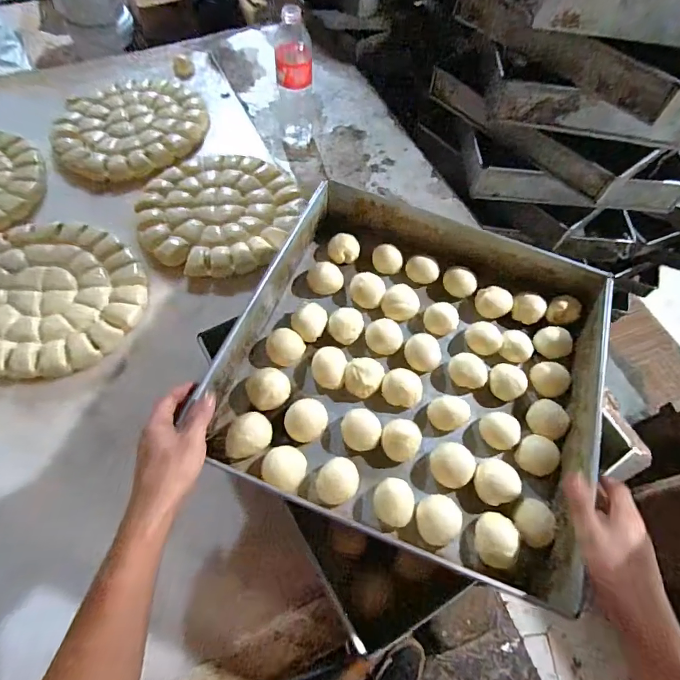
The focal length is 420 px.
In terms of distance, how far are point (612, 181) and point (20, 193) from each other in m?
0.970

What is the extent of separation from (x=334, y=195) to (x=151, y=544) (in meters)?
0.486

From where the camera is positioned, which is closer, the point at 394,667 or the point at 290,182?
the point at 290,182

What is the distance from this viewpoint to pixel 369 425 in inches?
19.33

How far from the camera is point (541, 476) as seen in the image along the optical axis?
480 millimetres

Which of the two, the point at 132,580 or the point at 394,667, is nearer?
the point at 132,580

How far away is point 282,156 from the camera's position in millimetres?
832

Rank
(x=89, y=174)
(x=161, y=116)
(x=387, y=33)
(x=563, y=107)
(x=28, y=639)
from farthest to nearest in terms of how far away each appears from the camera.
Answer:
(x=387, y=33), (x=161, y=116), (x=89, y=174), (x=563, y=107), (x=28, y=639)

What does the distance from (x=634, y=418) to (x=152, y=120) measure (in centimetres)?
176.4

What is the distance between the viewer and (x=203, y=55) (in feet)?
3.062

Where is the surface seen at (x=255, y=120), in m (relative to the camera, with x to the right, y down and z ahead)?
(-0.174, -0.454, 0.871)

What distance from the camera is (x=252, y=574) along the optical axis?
0.494 m

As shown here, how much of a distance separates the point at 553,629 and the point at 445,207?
1.193 m

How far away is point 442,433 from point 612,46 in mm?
578

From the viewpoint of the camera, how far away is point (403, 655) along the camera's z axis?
114.1 centimetres

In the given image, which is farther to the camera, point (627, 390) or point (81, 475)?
point (627, 390)

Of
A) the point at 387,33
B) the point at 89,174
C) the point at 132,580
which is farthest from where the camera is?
the point at 387,33

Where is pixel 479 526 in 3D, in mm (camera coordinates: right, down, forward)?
(150, 201, 453)

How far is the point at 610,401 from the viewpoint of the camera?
0.628 meters

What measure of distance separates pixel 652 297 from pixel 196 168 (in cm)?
189.8

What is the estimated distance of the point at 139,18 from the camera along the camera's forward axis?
2.014 m

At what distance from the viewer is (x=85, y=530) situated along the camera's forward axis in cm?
52.5

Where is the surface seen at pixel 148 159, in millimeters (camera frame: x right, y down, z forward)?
(-349, -328, 766)
